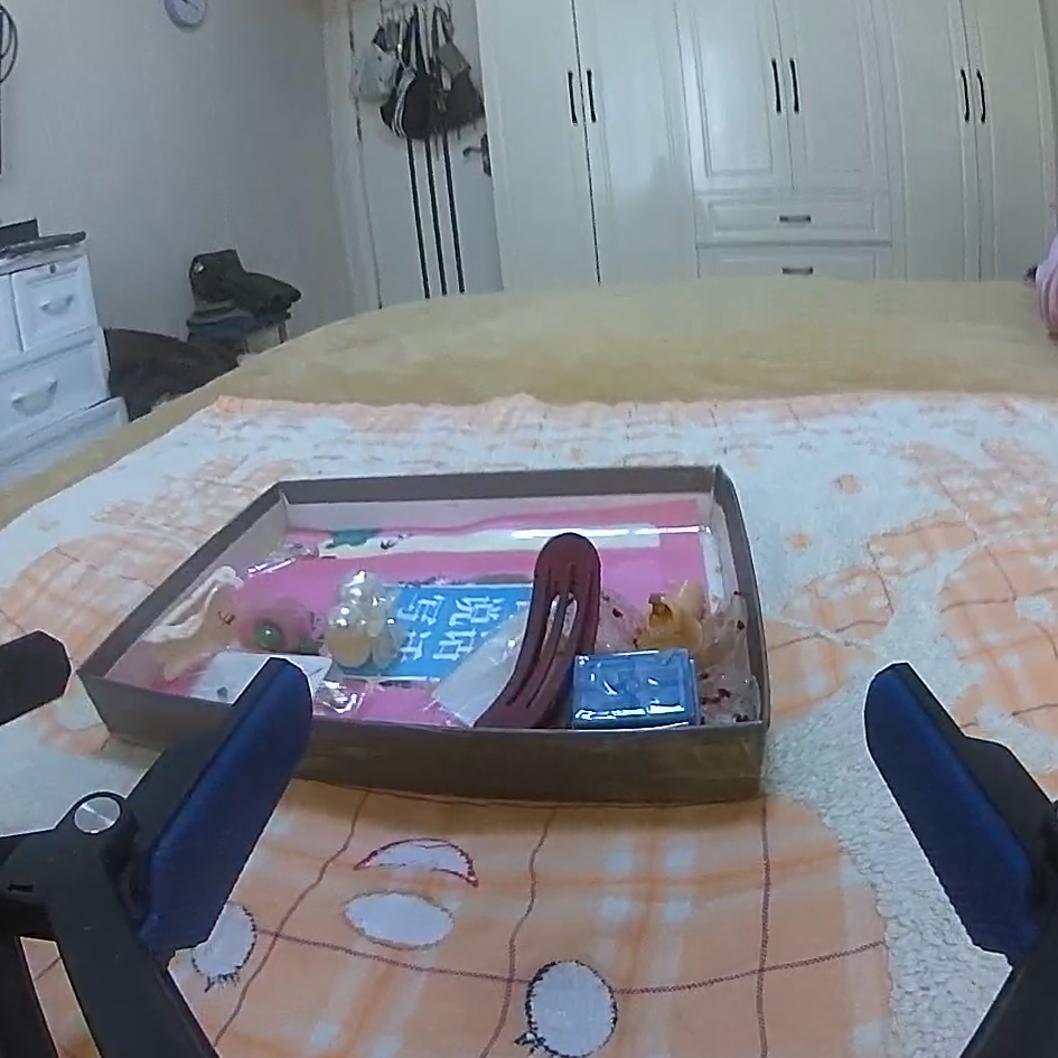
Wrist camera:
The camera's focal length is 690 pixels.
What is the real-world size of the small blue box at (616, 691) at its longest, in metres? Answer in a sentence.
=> It's 0.043 m long.
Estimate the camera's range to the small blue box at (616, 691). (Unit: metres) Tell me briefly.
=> Around 0.226 m.
